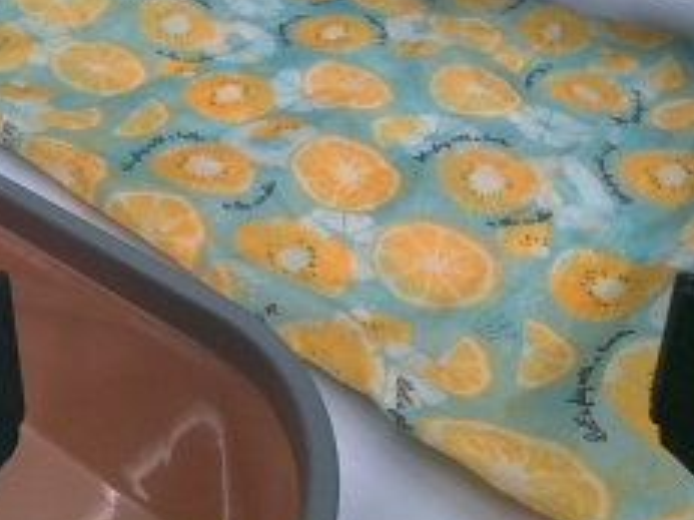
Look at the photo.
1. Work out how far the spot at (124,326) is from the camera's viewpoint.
13.2 cm
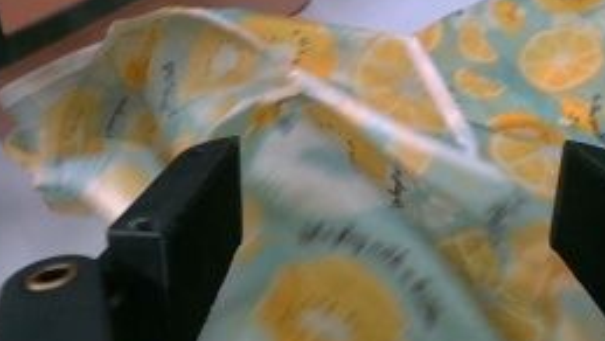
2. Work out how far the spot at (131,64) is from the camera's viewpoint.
23.2 cm
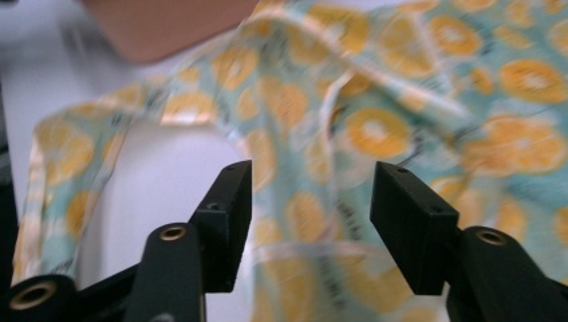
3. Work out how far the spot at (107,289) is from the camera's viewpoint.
6.1 cm
